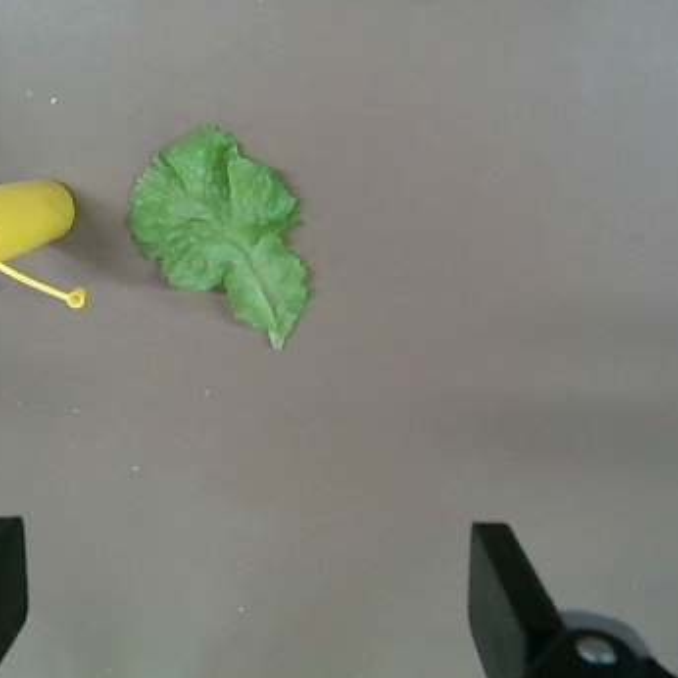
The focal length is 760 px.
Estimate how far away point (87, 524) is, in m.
0.62
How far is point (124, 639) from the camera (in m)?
0.65
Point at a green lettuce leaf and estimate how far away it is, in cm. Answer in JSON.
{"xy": [210, 210], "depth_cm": 55.6}
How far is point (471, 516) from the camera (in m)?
0.60
